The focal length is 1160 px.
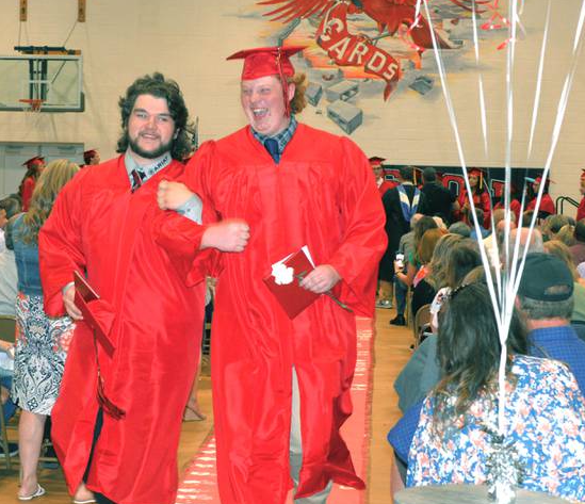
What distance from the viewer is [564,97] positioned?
299 cm

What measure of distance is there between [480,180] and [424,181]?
4.92ft

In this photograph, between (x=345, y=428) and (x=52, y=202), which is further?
(x=345, y=428)

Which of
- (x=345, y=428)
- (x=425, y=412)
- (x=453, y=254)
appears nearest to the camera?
(x=425, y=412)

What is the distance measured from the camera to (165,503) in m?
3.95

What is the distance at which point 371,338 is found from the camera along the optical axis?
35.9 feet

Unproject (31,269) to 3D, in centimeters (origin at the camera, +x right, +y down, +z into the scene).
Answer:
(-117, 8, 517)

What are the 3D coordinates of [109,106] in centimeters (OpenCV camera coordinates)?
(-280, -223, 1767)

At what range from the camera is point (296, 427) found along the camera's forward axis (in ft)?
12.5

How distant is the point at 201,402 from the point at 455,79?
10.7 metres

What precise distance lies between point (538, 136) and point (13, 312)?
444 inches

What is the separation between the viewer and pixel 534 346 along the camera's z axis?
3.00 metres

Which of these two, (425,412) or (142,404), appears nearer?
(425,412)

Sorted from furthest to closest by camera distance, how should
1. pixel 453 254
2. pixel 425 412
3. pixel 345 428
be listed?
1. pixel 345 428
2. pixel 453 254
3. pixel 425 412

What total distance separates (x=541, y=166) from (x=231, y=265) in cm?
1368

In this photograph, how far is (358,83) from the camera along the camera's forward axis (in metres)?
17.5

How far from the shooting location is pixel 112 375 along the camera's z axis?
12.8 feet

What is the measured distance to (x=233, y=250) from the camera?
3.68m

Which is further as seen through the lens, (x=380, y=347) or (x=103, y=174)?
(x=380, y=347)

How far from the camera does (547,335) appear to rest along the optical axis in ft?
10.8

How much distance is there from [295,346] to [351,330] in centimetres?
23

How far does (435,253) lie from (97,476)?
3.08 m

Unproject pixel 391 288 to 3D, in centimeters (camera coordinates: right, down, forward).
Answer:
(123, 45, 1446)
